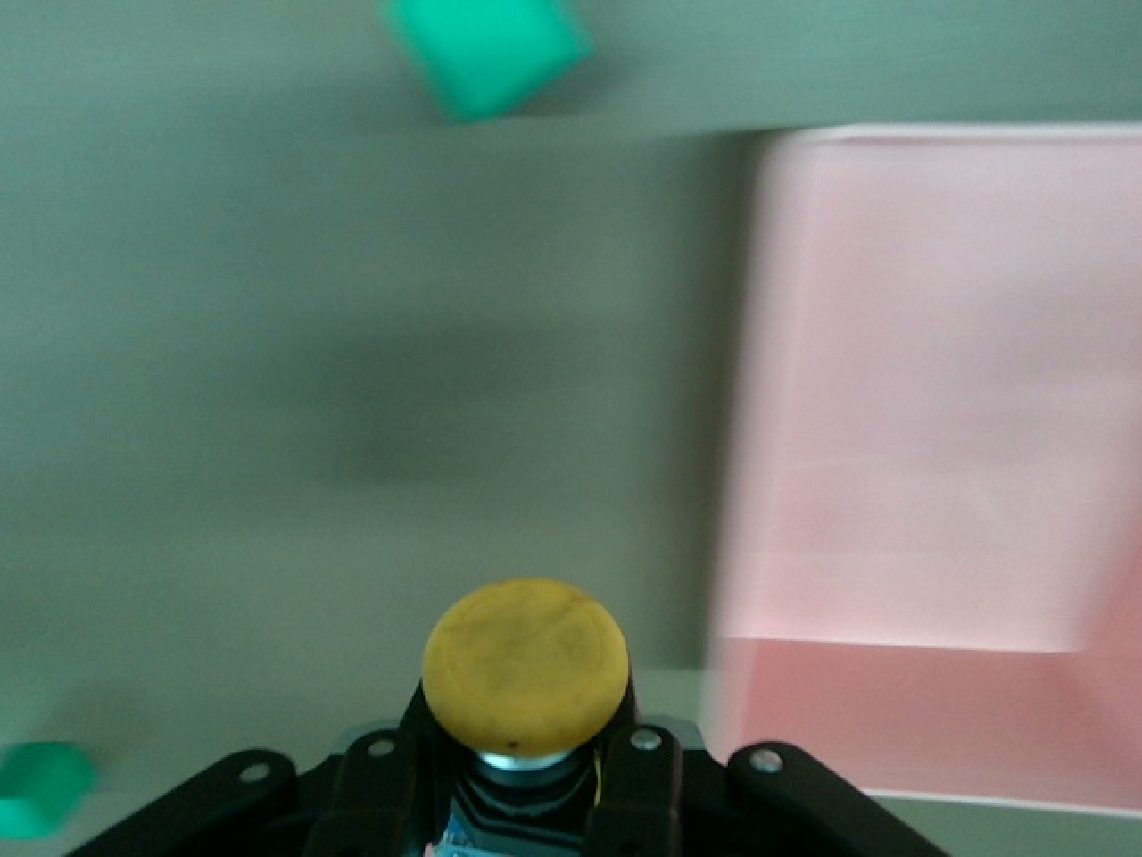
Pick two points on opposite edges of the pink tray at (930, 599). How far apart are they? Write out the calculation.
Actual size ≈ 32.7 cm
Opposite edges: (925, 129), (925, 793)
Size in pixels = 793 - 129 = 664 px
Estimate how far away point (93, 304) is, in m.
0.370
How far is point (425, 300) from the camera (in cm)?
35.2
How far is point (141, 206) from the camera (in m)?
0.342
